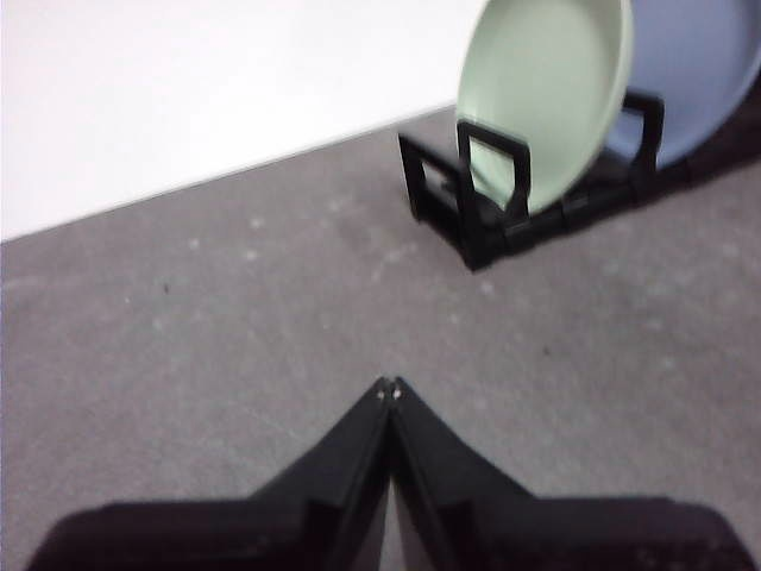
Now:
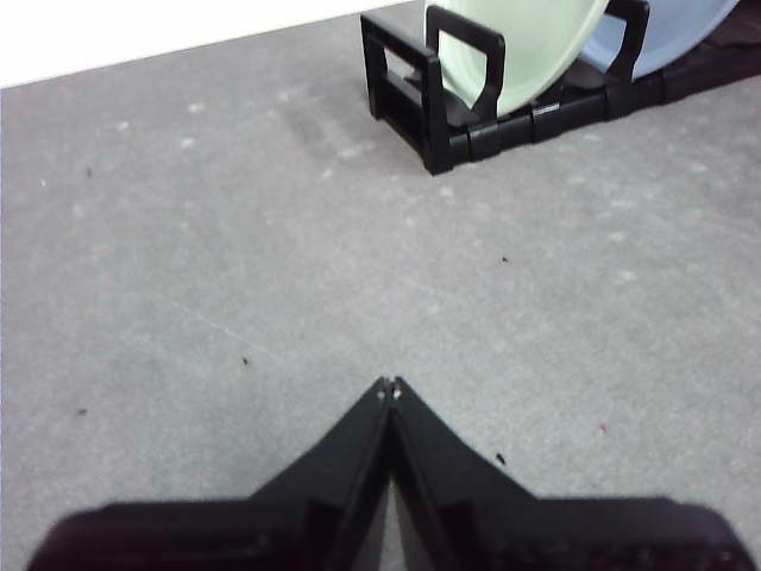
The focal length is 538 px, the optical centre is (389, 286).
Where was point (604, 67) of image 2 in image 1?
[628, 160]
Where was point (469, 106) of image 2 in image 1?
[501, 206]
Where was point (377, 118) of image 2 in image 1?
[419, 222]
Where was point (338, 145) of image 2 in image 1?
[384, 249]
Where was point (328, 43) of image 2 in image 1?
[372, 154]
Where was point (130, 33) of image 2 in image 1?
[198, 160]
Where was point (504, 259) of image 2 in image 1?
[546, 352]
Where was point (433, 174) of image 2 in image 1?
[473, 271]
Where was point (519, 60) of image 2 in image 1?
[546, 160]
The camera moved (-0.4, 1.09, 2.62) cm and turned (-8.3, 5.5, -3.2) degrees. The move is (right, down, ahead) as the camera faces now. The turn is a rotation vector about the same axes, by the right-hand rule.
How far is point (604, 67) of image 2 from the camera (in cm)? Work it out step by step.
Match in image 1: (628, 160)
Lens distortion: small
Without the rotation = (628, 160) rotated by (8.3, -5.5, 3.2) degrees = (586, 93)
Disparity in y = 93 - 67 = 26 px
Pixels from centre = 93 - 286 = -193 px
Depth = (focal length * move down - pixels from centre * move ahead) / disparity = (538 * 1.09 - (-193) * 2.62) / 26 = (586.42 - (-505.66)) / 26 = 1092.08 / 26 = 42.0 cm
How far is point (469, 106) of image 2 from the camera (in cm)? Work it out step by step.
Match in image 1: (501, 206)
Lens distortion: small
Without the rotation = (501, 206) rotated by (8.3, -5.5, 3.2) degrees = (457, 131)
Disparity in y = 131 - 106 = 25 px
Pixels from centre = 131 - 286 = -155 px
Depth = (focal length * move down - pixels from centre * move ahead) / disparity = (538 * 1.09 - (-155) * 2.62) / 25 = (586.42 - (-406.1)) / 25 = 992.52 / 25 = 39.7 cm
